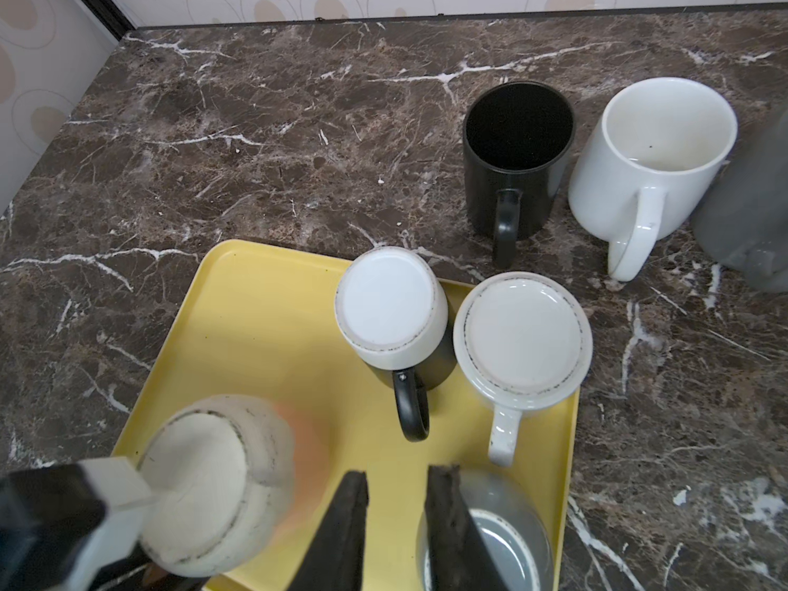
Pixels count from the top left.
Query: Nudging the handle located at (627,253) sideways with fingers on its right side in the camera's view: toward the gripper or away from the gripper?
Result: Toward the gripper.
Query: Suppose the grey mug located at (785,236) was the goal and the gripper had been traveling to the right as the camera sees it. Has it stopped short or overshot?
Result: Stopped short.
Query: In which direction, leftward or rightward from the camera, would a sideways sweep of the grey mug located at (785,236) bring it into contact with the white mug located at (666,132)?
Result: Leftward.
Query: Which has less clearance from the photo's top edge, the handle or the white mug located at (666,132)?
Result: The white mug.
